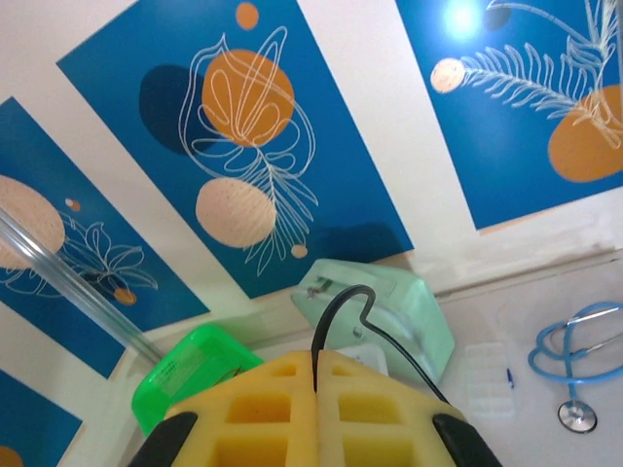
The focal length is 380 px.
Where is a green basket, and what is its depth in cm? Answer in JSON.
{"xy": [206, 357], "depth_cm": 103.3}
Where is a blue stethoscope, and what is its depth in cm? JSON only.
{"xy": [576, 415], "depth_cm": 53.9}
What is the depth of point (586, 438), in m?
0.519
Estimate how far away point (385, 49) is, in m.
0.566
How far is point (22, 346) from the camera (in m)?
0.830
